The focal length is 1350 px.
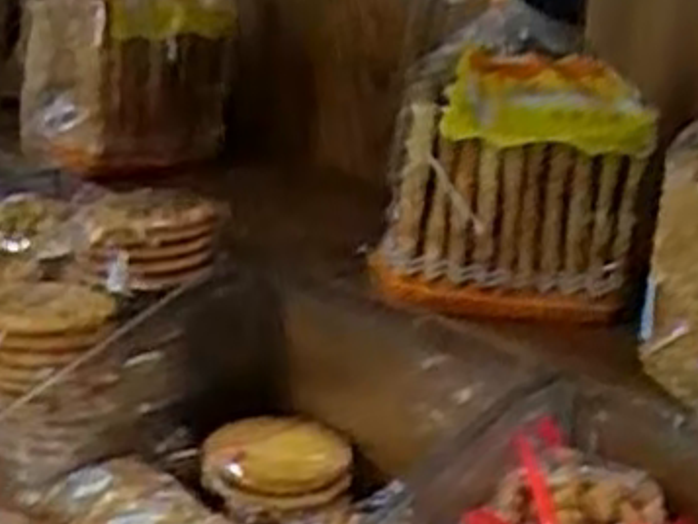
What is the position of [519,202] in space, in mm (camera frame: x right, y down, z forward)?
(101, -36, 800)

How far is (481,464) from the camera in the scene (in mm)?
676

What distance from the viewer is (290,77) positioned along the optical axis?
1.205 metres

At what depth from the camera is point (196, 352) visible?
919mm

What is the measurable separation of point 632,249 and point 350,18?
383 mm

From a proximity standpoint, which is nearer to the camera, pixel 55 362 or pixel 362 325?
pixel 55 362

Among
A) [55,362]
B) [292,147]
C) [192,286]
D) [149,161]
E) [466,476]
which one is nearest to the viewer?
[466,476]

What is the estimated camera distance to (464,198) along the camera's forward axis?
0.797 m

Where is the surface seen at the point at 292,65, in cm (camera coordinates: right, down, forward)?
(-4.9, -17.2, 118.5)

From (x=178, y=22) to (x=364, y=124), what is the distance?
0.248 metres

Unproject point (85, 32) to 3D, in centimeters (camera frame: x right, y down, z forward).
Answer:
(-19.4, -16.9, 100.3)

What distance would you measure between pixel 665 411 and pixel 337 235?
1.336 ft

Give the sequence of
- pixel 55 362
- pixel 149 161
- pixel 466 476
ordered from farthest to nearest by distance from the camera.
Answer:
pixel 149 161, pixel 55 362, pixel 466 476

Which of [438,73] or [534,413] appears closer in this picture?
[534,413]

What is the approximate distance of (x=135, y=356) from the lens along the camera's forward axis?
0.860 meters

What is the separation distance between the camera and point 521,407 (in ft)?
2.250

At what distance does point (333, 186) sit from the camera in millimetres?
1075

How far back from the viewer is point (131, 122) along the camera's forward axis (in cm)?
106.0

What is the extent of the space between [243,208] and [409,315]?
274 mm

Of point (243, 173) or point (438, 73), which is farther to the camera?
point (243, 173)

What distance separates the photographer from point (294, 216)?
1078 millimetres

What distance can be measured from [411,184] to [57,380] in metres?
0.232

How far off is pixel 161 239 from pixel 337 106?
44.1 cm
